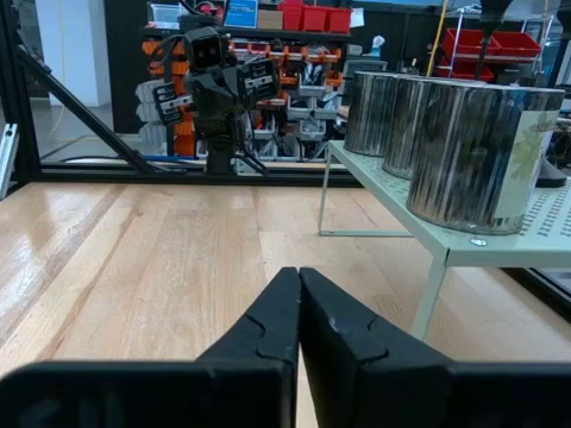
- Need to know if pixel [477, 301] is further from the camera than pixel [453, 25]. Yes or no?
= no
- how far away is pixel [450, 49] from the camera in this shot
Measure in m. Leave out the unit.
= 3.988
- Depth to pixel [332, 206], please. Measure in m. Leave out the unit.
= 0.675
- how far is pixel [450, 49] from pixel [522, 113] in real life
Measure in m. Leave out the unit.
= 4.364
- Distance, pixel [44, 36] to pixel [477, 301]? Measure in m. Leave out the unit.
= 4.702
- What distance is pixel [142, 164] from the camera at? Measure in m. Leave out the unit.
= 0.713
